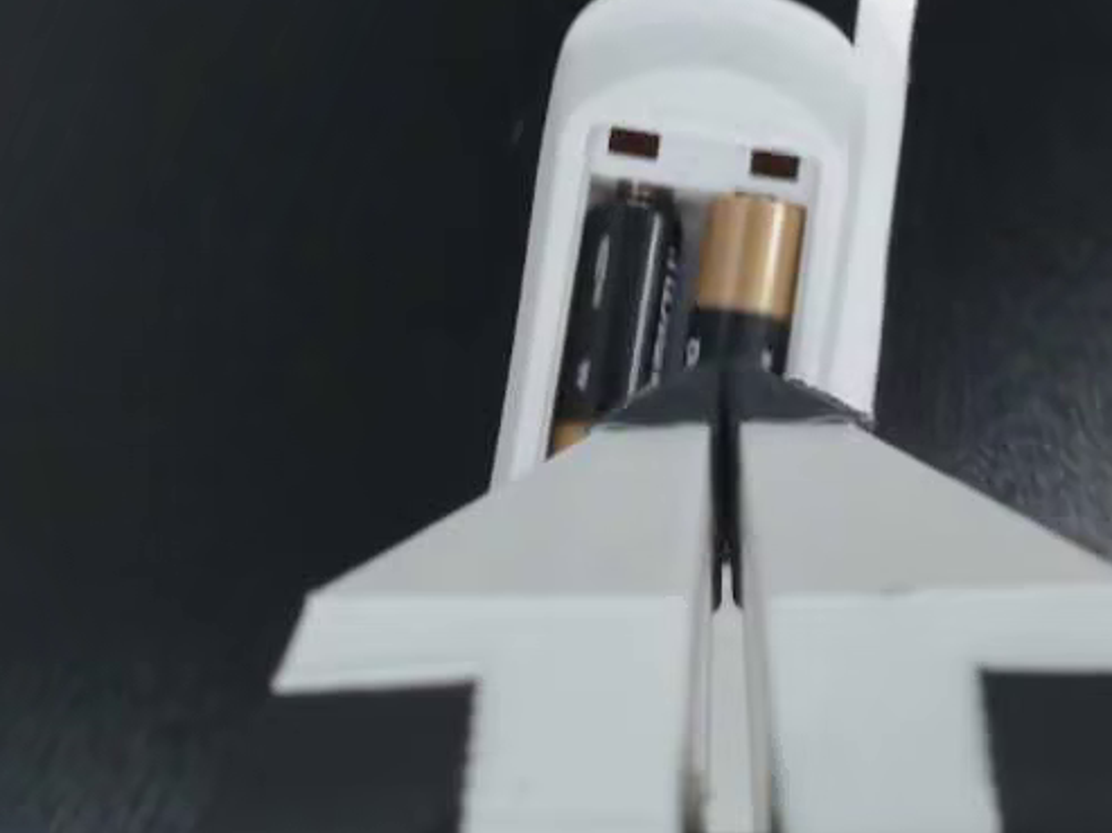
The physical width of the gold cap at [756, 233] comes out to 1.4 centimetres.
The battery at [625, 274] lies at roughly 20.4 centimetres from the camera.
